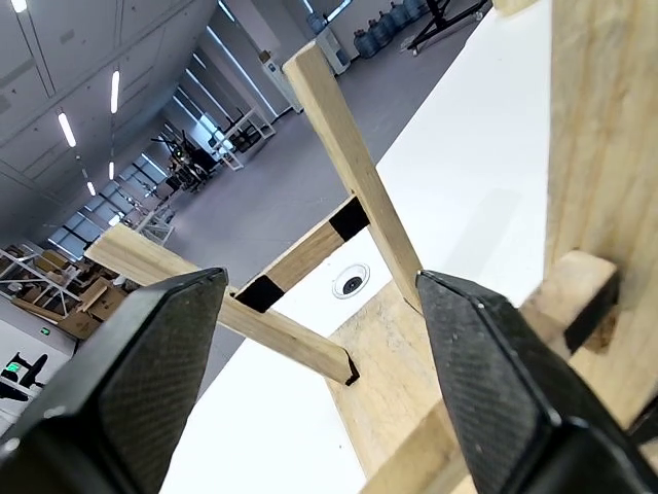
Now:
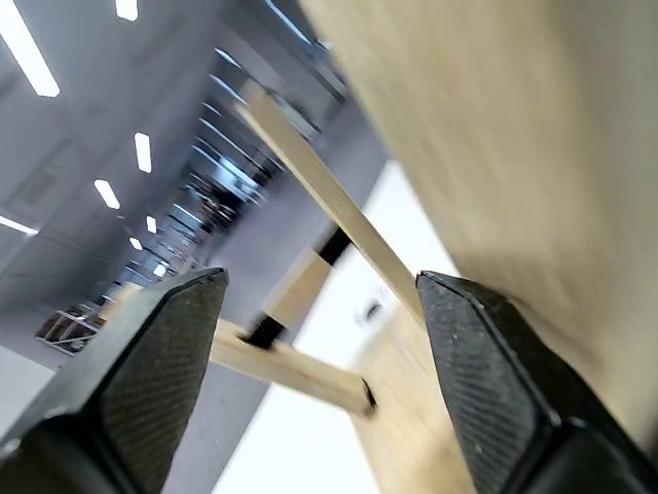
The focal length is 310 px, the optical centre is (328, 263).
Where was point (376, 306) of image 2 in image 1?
[360, 282]
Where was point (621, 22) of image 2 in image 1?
out of view
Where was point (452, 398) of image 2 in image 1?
on the gripper
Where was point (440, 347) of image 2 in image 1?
on the gripper
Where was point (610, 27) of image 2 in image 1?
out of view
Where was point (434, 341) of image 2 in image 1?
on the gripper
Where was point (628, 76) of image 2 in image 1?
out of view
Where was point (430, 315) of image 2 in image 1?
on the gripper
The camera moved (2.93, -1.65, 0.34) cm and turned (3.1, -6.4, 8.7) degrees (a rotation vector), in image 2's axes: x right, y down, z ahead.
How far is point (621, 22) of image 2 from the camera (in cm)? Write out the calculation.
Same point in image 1: out of view, so can't triangulate
Depth by eye ≈ 4.1 cm
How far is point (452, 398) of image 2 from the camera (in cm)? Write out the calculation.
Same point in image 1: it moves with the camera, so can't triangulate
Depth by eye ≈ 7.7 cm
